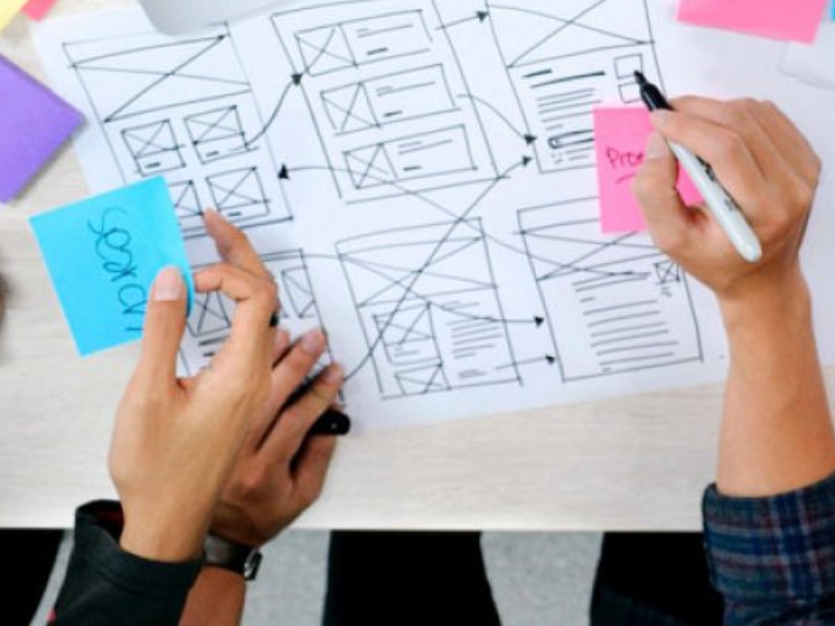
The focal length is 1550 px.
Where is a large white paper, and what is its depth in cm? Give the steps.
Location: (439, 169)
Edges: (57, 88), (827, 144)
Span in the image = sqrt((827 - 57)^2 + (144 - 88)^2) = 772 px
Real span: about 40.8 cm
Depth = focal length * real span / span in the image = 1550 * 40.8 / 772 = 81.9 cm
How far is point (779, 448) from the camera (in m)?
0.774
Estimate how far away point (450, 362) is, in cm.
84.3
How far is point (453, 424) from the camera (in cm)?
85.2
